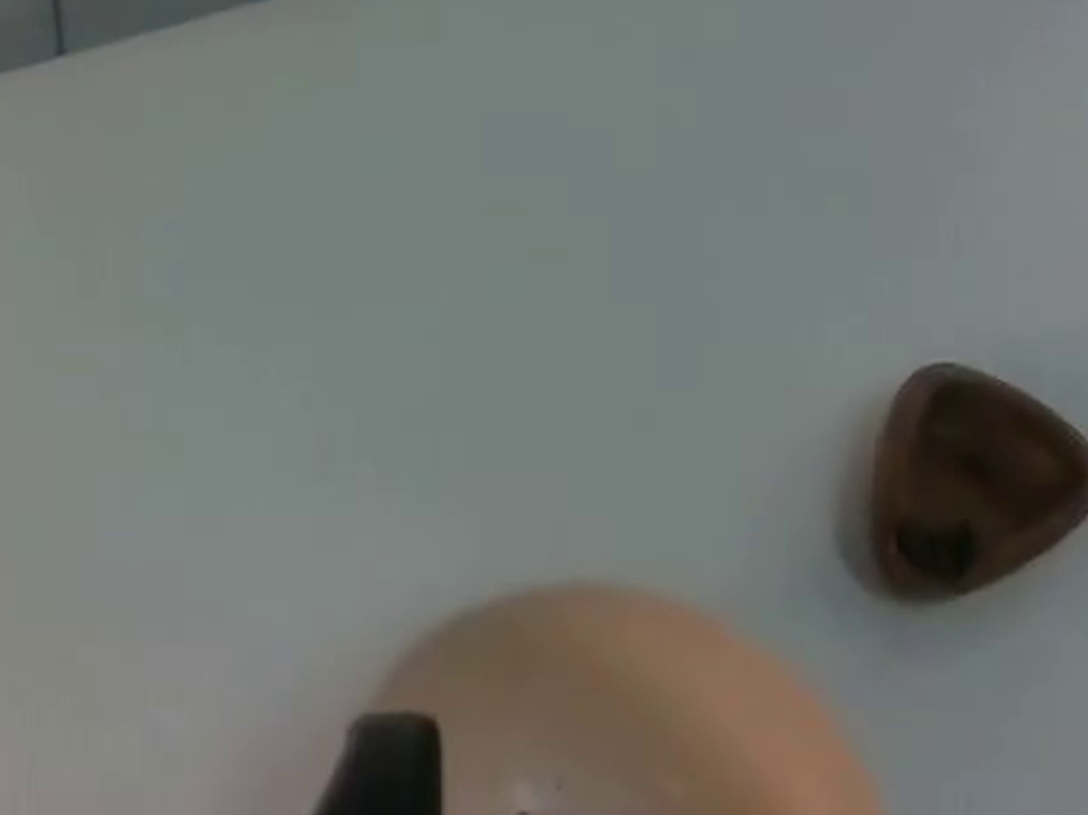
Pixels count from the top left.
Confirm or deny: the cup is wider than 4.4 centimetres.
A. No
B. Yes

B

What's the camera depth reading for the cup?
A. 93.5 centimetres
B. 58.8 centimetres

B

Estimate the distance from the camera to the bowl.
A. 47.5 centimetres
B. 13.5 centimetres
C. 25.3 centimetres

A

